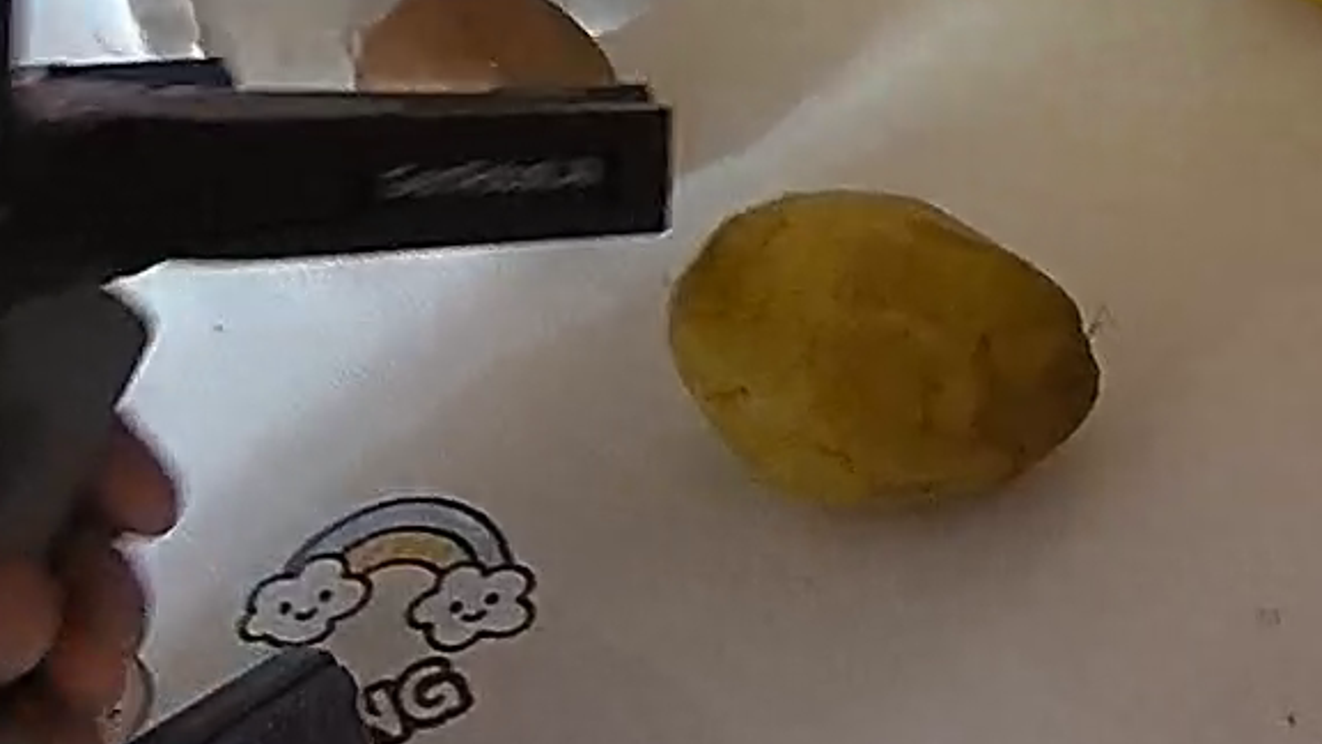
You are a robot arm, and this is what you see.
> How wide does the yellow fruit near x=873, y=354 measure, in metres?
0.070 m.
